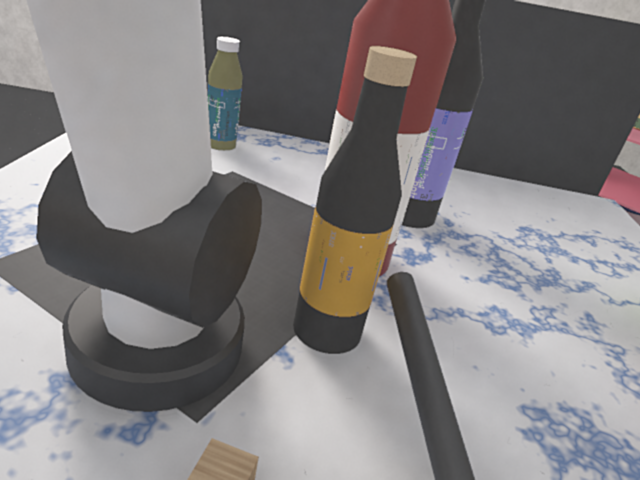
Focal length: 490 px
Quick one: point (84, 184) nearer the lens than point (68, 66)? True or false?

false

Please determine how far apart point (61, 284) and point (84, 184) are. (in m)

Point (84, 184) lies at a distance from point (61, 284) of about 0.190 m.

Is it point (149, 255) or the bottle at (355, 212) that's closer to the camera?

Of point (149, 255) and the bottle at (355, 212), the shallower in depth is point (149, 255).

Find the distance between point (591, 40) and the camera. (in m)

From the lens, point (591, 40) is about 0.794 m away.

Next: depth of point (61, 284) minus depth of point (183, 244). (in m)

Seen from the camera, point (61, 284) lies further off than point (183, 244) by about 0.149 m.

How far apart are the bottle at (355, 212) and point (591, 40) in real space, point to point (m)?

In the real scene, the bottle at (355, 212) and point (591, 40) are separated by 0.680 m, point to point.

